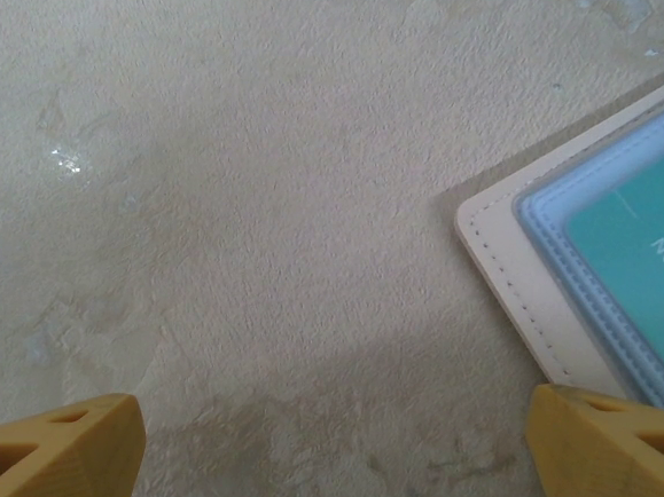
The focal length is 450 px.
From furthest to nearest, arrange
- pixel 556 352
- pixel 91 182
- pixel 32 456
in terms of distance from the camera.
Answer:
1. pixel 91 182
2. pixel 556 352
3. pixel 32 456

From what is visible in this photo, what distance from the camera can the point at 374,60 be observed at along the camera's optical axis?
10.8 centimetres

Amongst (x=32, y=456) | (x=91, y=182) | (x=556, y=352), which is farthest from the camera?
(x=91, y=182)

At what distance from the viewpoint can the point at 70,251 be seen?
11.7 cm

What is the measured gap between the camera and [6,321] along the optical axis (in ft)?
0.386

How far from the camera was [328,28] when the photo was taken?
0.364 ft

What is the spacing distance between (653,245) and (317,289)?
68 millimetres

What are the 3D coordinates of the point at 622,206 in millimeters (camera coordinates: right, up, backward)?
(57, 8, -87)

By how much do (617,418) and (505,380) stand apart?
2.5cm

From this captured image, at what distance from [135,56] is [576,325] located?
128 millimetres

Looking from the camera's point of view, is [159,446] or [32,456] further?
[159,446]

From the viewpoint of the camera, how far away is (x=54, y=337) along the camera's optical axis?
4.53 inches

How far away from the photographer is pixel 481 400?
0.097 m

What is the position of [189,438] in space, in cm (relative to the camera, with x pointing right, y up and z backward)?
(-3.4, -4.6, -10.7)

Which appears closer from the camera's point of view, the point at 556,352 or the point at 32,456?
the point at 32,456

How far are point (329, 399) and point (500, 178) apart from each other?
0.063m

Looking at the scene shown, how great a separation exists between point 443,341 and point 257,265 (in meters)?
0.047

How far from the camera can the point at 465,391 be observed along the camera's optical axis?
9.8 centimetres

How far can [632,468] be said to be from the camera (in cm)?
6.3

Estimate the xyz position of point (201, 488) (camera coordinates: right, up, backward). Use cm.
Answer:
(-3.1, -5.7, -10.5)

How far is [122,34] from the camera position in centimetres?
12.1

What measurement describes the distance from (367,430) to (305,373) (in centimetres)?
1.9

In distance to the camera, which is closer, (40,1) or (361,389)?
(361,389)
